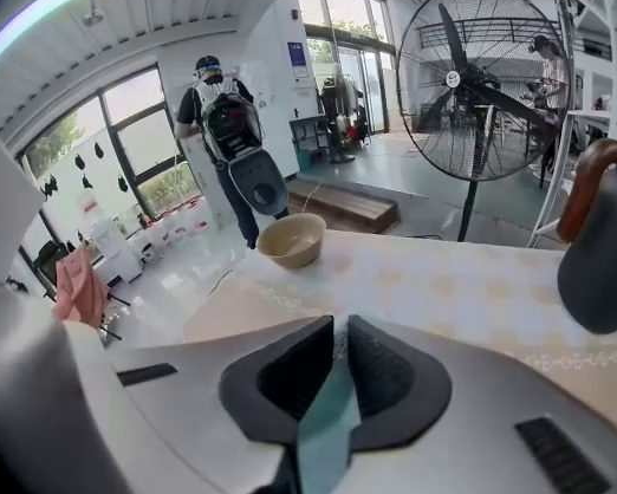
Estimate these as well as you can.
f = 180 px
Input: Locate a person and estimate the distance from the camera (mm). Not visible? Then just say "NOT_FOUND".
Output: (188, 108), 866 mm
